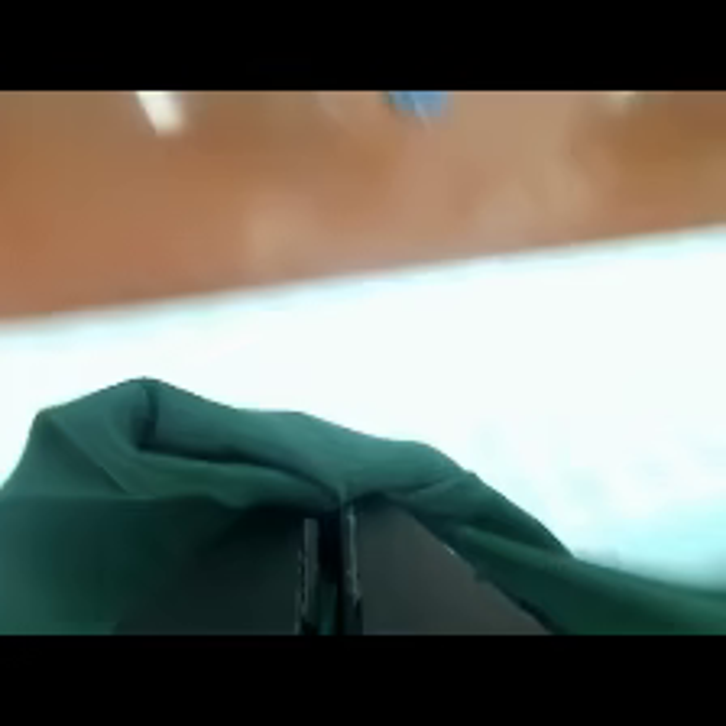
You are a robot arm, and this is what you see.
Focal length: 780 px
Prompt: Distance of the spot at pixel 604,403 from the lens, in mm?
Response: The range from the camera to the spot at pixel 604,403 is 821 millimeters.

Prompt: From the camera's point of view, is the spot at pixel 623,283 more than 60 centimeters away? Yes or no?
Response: Yes

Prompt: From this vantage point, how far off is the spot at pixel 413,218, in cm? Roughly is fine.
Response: Along the camera's viewing axis, the spot at pixel 413,218 is 96 centimeters out.

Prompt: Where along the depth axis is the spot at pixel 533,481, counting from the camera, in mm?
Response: The range from the camera to the spot at pixel 533,481 is 742 millimeters.

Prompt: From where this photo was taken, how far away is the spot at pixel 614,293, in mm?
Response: Relative to the camera, the spot at pixel 614,293 sits at a depth of 935 millimeters.

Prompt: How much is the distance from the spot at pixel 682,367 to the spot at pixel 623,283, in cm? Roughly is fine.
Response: Between the spot at pixel 682,367 and the spot at pixel 623,283, the distance is 13 centimeters.

